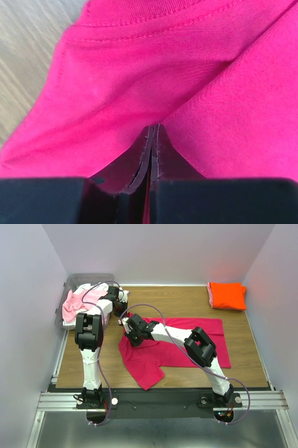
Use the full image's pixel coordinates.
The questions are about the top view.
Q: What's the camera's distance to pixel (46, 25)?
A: Approx. 15.6 cm.
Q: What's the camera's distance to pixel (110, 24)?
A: Approx. 13.8 cm.
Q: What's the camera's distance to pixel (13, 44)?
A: Approx. 16.6 cm.
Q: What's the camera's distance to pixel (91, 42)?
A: Approx. 14.3 cm.
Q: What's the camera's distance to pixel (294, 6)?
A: Approx. 12.2 cm.
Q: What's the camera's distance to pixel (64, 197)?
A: Approx. 3.4 cm.
